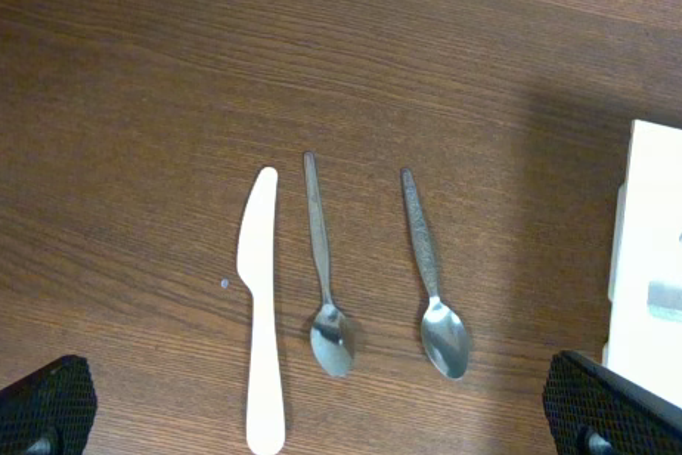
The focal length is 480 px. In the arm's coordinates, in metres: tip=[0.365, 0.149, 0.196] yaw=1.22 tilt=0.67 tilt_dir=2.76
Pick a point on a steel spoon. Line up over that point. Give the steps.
Steel spoon: pixel (445, 336)
Where the gripper would land: (314, 336)
Offset right in the picture ≈ 0.081 m
Offset up in the picture ≈ 0.000 m
Picture right, in the arm's axes = (cos(yaw), sin(yaw)) = (cos(1.22), sin(1.22)) = (0.344, 0.939)
Picture up, in the arm's axes = (-sin(yaw), cos(yaw)) = (-0.939, 0.344)
Move = offset right × picture right + offset up × picture up = 0.081 × (0.344, 0.939) + 0.000 × (-0.939, 0.344) = (0.028, 0.076) m
New position = tip + move = (0.365, 0.149) + (0.028, 0.076) = (0.393, 0.225) m
Length of the move = √(0.028² + 0.076²) = 0.081 m
Lined up before moving (within 0.02 m)? 0.081 ≥ 0.02, so no
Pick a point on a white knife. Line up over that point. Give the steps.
White knife: pixel (254, 248)
Where the gripper would land: (314, 336)
Offset right in the picture ≈ -0.039 m
Offset up in the picture ≈ 0.053 m
Picture right, in the arm's axes = (cos(yaw), sin(yaw)) = (cos(1.22), sin(1.22)) = (0.344, 0.939)
Picture up, in the arm's axes = (-sin(yaw), cos(yaw)) = (-0.939, 0.344)
Move = offset right × picture right + offset up × picture up = -0.039 × (0.344, 0.939) + 0.053 × (-0.939, 0.344) = (-0.063, -0.018) m
New position = tip + move = (0.365, 0.149) + (-0.063, -0.018) = (0.302, 0.131) m
Length of the move = √((-0.063)² + (-0.018)²) = 0.066 m
Lined up before moving (within 0.02 m)? 0.066 ≥ 0.02, so no
